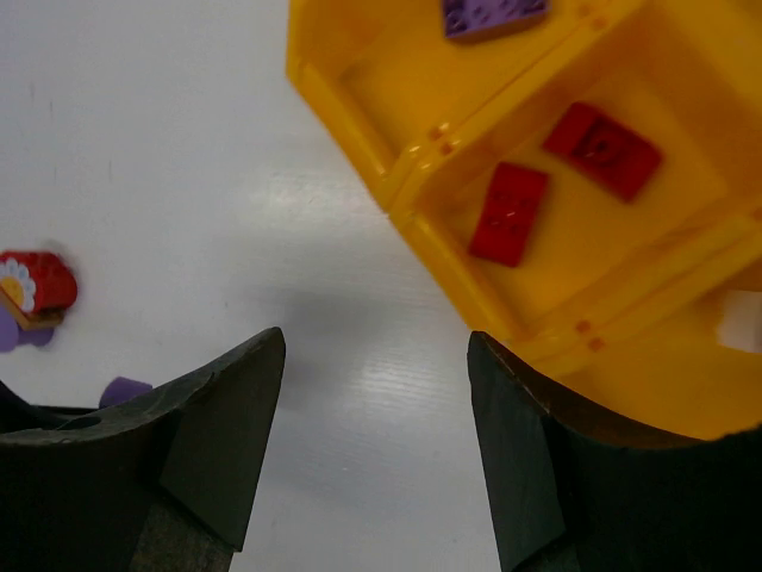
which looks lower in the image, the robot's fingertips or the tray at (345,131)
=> the robot's fingertips
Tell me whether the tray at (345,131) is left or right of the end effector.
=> left
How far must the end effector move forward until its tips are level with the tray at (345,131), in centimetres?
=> 17.7
